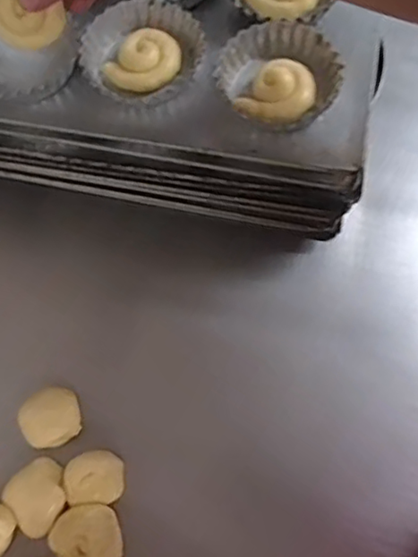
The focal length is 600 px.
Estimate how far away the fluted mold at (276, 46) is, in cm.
48.0
